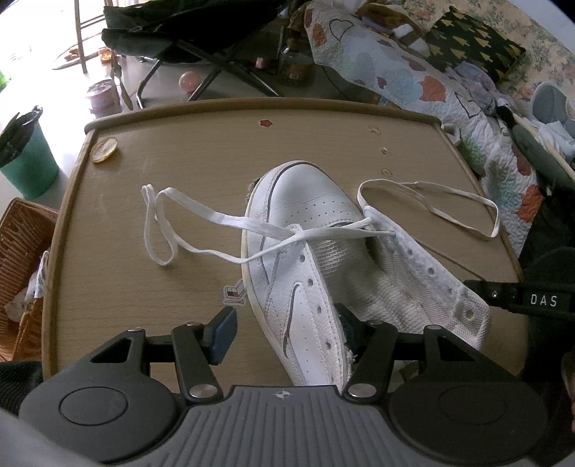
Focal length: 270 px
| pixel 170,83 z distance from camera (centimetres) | 100.2 |
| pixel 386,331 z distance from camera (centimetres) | 9.3 |
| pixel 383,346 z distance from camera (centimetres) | 8.1 |
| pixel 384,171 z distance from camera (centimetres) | 26.0 |
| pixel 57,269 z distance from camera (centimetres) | 16.1 |
